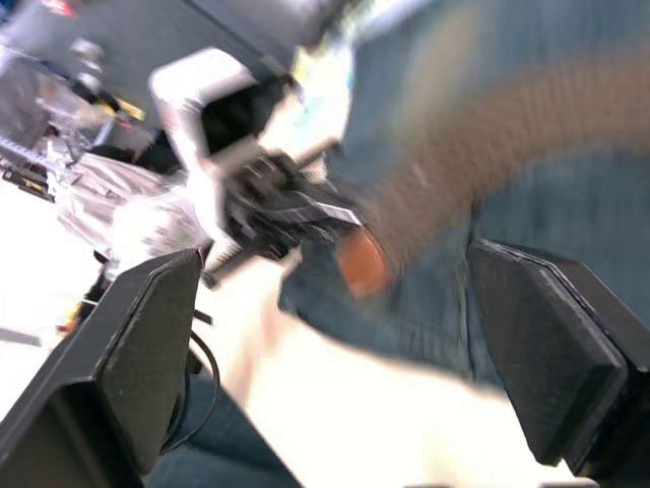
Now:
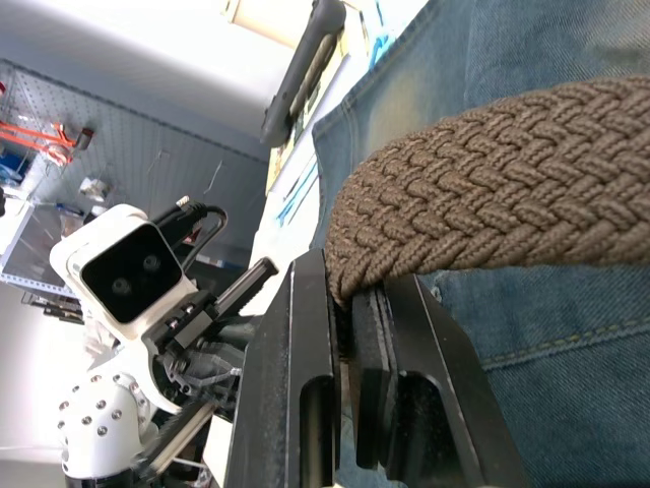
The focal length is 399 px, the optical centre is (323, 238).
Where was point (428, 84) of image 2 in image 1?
[492, 26]
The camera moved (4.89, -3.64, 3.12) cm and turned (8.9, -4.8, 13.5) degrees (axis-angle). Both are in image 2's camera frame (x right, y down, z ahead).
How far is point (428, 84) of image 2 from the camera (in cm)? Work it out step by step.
Match in image 1: (492, 26)
Lens distortion: small
Corrected for the turn = (492, 26) rotated by (-8.9, 4.8, -13.5) degrees = (473, 59)
Parallax in x = 473 - 428 = 45 px
Pixels from centre = 473 - 323 = 150 px
Depth = (focal length * move right - pixels from centre * move ahead) / parallax = (399 * 4.89 - 150 * 3.12) / 45 = (1951.11 - 468) / 45 = 1483.11 / 45 = 33.0 cm
